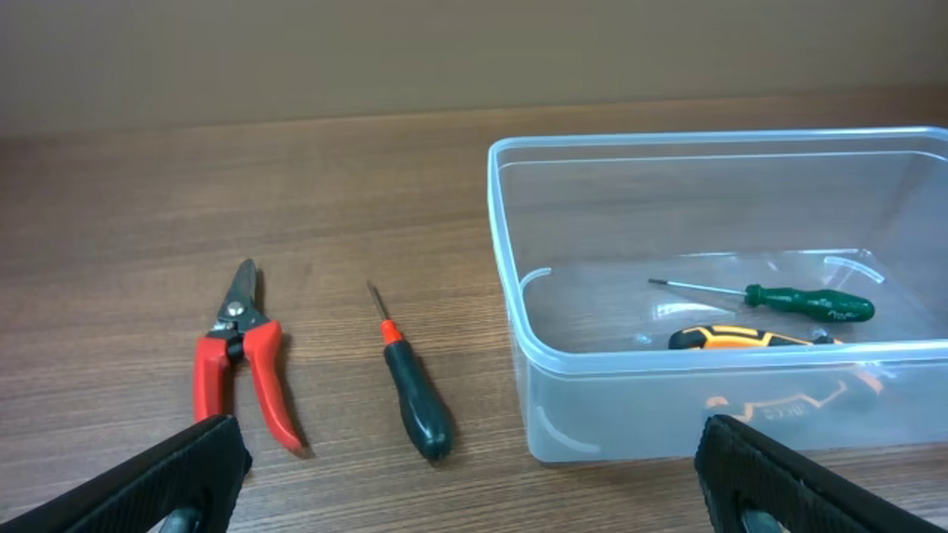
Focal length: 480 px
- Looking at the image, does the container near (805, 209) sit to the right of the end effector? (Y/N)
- Y
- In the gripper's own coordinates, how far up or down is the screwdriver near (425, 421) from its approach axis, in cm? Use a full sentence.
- The up/down offset of the screwdriver near (425, 421) from the tool axis, in gripper coordinates, is 10.8 centimetres down.
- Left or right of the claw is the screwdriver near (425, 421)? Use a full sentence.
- From the hand's current position, the screwdriver near (425, 421) is to the left.
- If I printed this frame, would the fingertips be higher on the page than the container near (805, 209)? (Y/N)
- N.
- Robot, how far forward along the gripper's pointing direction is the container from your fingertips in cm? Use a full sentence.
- The along-axis distance from the fingertips to the container works out to 26.5 centimetres.
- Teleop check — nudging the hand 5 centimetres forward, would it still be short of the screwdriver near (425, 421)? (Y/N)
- Y
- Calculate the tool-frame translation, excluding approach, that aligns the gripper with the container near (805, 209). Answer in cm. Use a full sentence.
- The sideways and vertical offset from the gripper's axis to the container near (805, 209) is 24.4 centimetres right and 4.4 centimetres down.
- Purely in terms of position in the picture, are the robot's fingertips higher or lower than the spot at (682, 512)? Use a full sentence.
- In the picture, the robot's fingertips appear higher than the spot at (682, 512).
